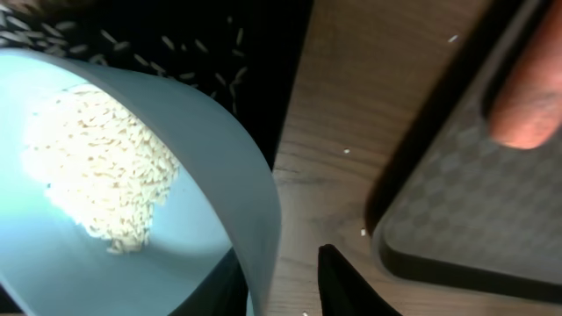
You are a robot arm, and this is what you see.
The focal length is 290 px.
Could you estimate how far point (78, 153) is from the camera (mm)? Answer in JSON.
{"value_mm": 122}

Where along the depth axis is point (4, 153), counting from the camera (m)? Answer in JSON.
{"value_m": 0.114}

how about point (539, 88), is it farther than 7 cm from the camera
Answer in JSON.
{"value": true}

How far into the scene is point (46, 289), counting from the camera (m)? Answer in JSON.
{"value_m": 0.120}

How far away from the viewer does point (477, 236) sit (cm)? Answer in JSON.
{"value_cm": 21.0}

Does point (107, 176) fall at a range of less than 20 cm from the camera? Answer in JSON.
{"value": true}

